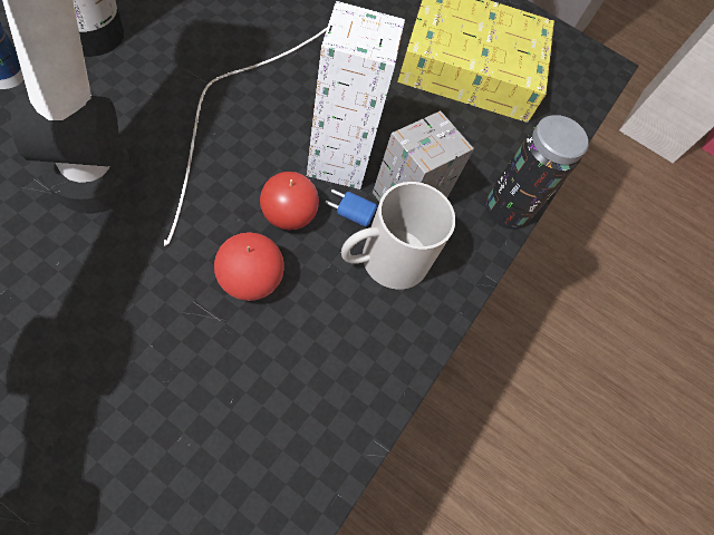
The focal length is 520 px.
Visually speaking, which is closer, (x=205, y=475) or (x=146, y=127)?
(x=205, y=475)

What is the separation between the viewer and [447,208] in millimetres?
570

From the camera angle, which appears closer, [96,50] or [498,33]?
[96,50]

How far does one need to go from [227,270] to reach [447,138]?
281mm

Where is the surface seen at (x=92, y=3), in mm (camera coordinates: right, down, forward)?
(-328, -327, 650)

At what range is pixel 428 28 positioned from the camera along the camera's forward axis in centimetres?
75.2

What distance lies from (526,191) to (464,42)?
271 millimetres

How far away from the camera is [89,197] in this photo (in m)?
0.581

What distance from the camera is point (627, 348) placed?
4.528 feet

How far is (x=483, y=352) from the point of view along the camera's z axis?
1311mm

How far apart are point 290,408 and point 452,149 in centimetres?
32.9

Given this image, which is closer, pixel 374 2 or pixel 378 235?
pixel 378 235

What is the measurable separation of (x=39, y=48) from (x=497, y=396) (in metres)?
1.131

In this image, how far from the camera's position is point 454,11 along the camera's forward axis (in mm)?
777

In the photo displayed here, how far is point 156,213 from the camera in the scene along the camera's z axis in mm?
621

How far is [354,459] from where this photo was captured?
53.3 cm

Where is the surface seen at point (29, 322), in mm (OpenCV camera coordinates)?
(-338, 57, 543)

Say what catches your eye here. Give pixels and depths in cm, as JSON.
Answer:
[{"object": "mug", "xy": [411, 224], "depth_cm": 64.2}, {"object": "box", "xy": [480, 55], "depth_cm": 74.4}]
